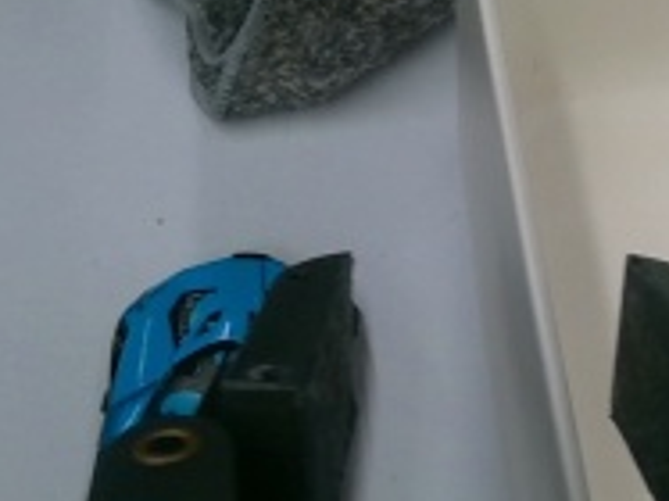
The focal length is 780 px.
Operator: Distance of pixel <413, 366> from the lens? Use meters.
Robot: 0.239 m.
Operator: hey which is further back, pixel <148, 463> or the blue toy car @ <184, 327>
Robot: The blue toy car @ <184, 327>.
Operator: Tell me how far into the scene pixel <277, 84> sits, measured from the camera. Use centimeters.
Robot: 26.6 cm.
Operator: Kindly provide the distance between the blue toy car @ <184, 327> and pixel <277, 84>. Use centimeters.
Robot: 8.9 cm.
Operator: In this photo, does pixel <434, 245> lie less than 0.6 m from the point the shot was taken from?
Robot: Yes.
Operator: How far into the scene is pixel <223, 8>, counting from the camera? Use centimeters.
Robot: 27.7 cm.
